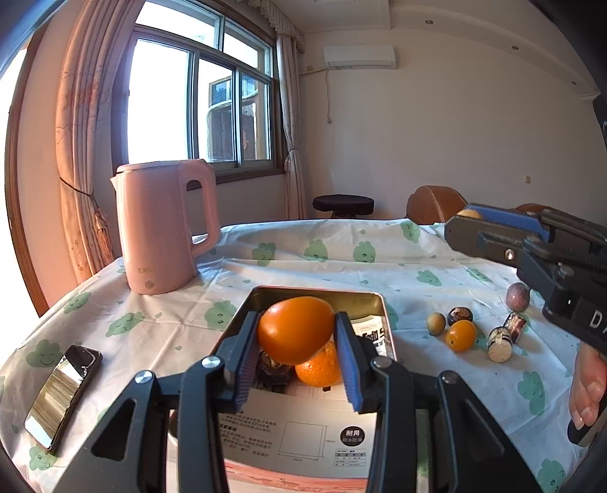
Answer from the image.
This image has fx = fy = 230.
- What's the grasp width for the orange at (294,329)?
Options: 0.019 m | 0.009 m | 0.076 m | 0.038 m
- 0.038 m
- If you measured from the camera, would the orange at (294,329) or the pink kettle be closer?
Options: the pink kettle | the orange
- the orange
